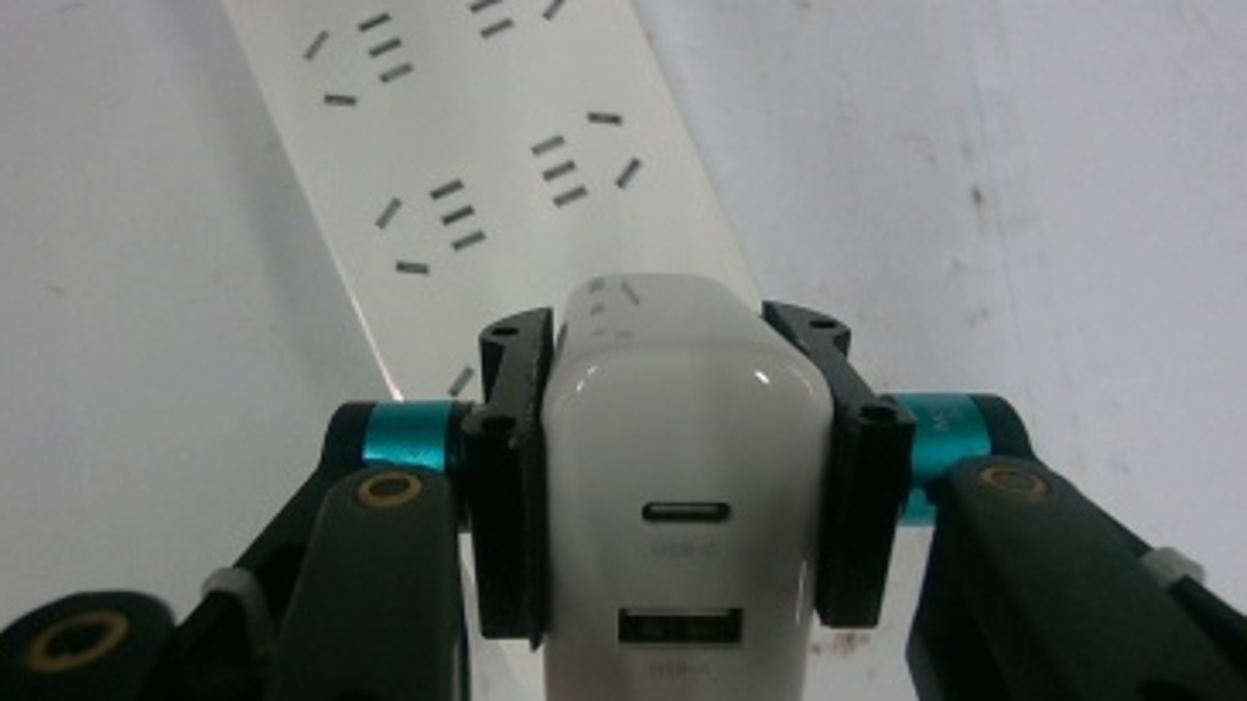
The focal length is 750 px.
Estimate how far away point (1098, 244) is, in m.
0.197
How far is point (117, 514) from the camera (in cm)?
20.0
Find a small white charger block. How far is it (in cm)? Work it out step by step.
Pixel: (684, 401)
Edge pixels: (551, 521), (818, 521)
Apparent span = 818 - 551 = 267 px
Actual span ≈ 2.4 cm
Depth = focal length · actual span / apparent span = 750 · 2.4 / 267 = 6.7 cm
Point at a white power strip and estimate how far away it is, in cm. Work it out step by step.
Pixel: (480, 124)
Edge pixels: (322, 224), (662, 79)
Apparent span = √((662 - 322)² + (224 - 79)²) = 370 px
Actual span ≈ 8.4 cm
Depth = focal length · actual span / apparent span = 750 · 8.4 / 370 = 17.0 cm
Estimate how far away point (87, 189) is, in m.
0.199
